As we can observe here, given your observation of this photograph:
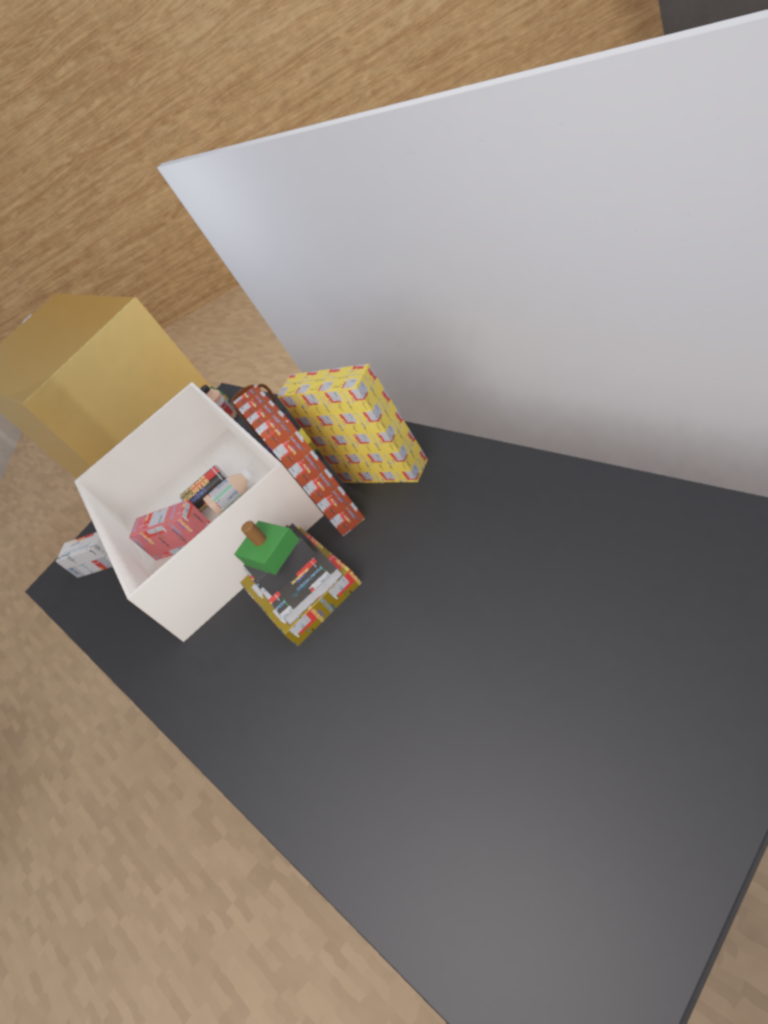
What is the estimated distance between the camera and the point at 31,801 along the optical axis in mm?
2502

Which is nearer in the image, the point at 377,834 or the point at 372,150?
the point at 377,834

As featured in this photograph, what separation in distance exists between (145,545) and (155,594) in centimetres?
31.0

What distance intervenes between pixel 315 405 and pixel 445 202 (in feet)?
1.526

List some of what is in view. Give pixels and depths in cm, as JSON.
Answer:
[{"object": "cylinder", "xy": [253, 533], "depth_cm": 124.6}]

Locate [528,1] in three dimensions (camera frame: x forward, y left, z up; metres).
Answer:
(3.931, -0.830, 2.934)

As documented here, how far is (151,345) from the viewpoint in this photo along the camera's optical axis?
269.8 cm

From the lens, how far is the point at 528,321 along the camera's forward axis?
1448 millimetres

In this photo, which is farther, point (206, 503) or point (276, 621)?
point (206, 503)

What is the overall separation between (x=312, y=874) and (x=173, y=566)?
0.640m

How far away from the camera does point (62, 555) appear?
1.764 m

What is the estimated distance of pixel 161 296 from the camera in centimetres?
480.6

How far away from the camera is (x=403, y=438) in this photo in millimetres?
1378

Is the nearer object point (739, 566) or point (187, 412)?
point (739, 566)

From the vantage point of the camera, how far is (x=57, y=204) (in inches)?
170.07

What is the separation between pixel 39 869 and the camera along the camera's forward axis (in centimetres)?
227.9

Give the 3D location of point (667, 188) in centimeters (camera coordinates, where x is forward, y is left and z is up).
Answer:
(102.5, -42.5, 48.5)

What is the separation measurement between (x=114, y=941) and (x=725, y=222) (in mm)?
2316
